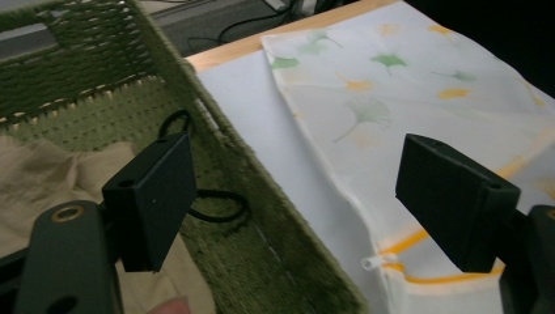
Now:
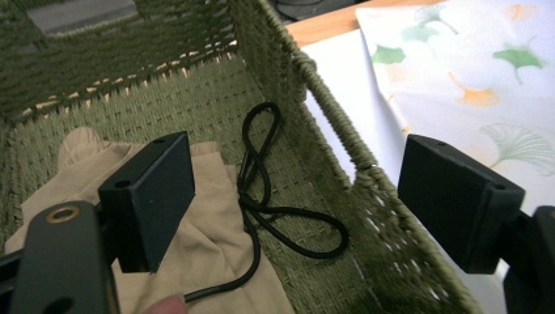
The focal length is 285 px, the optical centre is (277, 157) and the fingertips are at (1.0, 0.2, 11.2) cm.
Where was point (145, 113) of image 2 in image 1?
[72, 129]
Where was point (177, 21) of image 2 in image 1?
[96, 50]
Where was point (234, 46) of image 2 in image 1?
[153, 69]
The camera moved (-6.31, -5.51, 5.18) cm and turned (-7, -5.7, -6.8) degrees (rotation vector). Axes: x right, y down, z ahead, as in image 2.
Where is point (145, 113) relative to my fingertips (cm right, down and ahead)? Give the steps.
Same point in image 1: (72, 129)
Lens distortion: small
Without the rotation = (72, 129) rotated by (7, 5.7, 6.8) degrees = (114, 74)
Disparity in y = 74 - 113 = -39 px
Pixels from centre = 74 - 157 = -83 px
Depth = (focal length · move down - pixels from centre · move ahead) / disparity = (285 · (-5.51) - (-83) · 5.18) / (-39) = (-1570.35 - (-429.94)) / (-39) = -1140.41 / (-39) = 29.2 cm
Right of the camera = (x - centre x) · depth / focal length = (145 - 277) · 29.2 / 285 = -13.5 cm
Down from the camera = (y - centre y) · depth / focal length = (113 - 157) · 29.2 / 285 = -4.5 cm
Offset = (right, down, depth) - fingertips = (-13.5, -4.5, 29.2) - (1.0, 0.2, 11.2) = (-14.5, -4.7, 18.0) cm
Between the fingers? no
